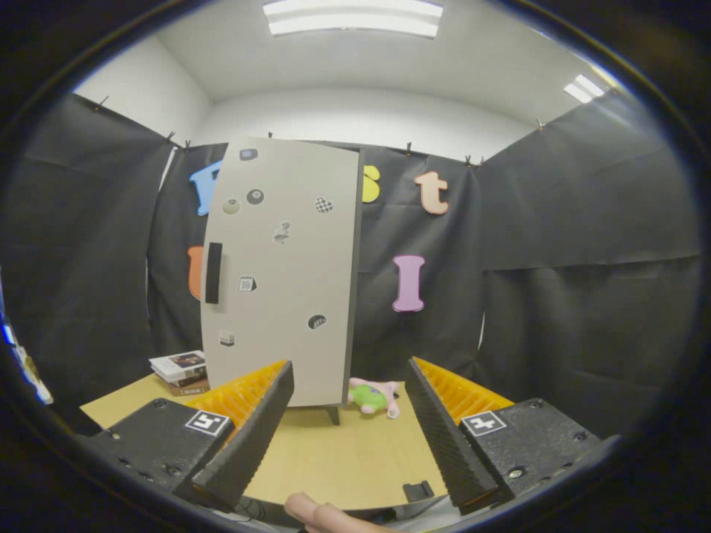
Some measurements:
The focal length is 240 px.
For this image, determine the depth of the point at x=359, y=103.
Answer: 147.4 cm or so.
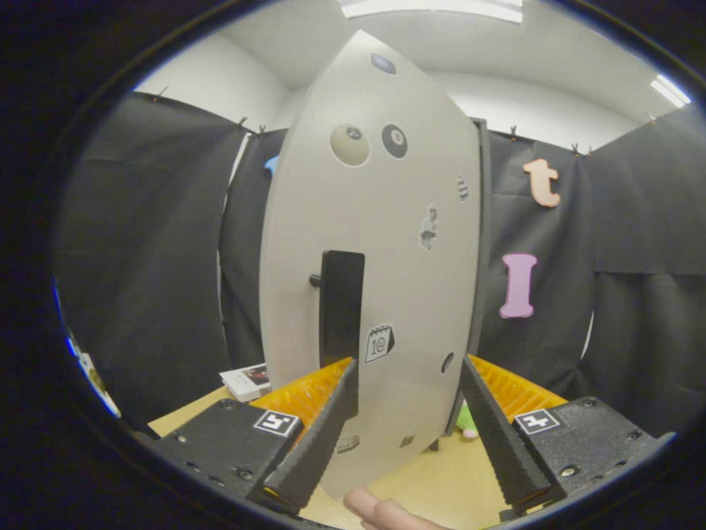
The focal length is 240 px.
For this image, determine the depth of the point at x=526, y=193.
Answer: 82.3 cm or so.
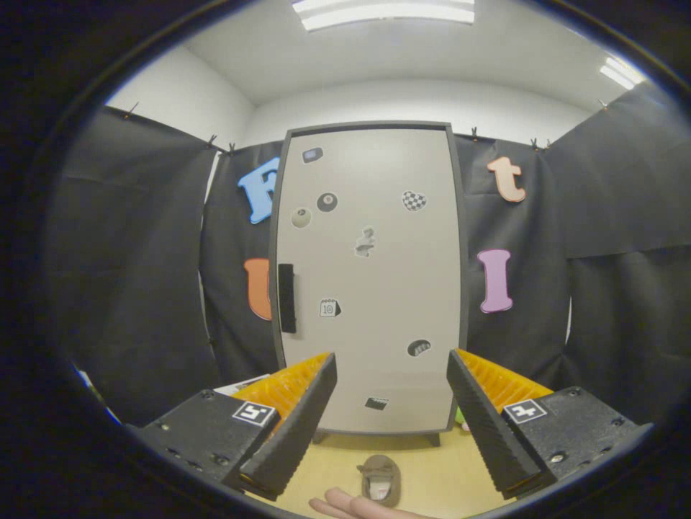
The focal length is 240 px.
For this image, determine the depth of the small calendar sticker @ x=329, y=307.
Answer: 44.4 cm or so.
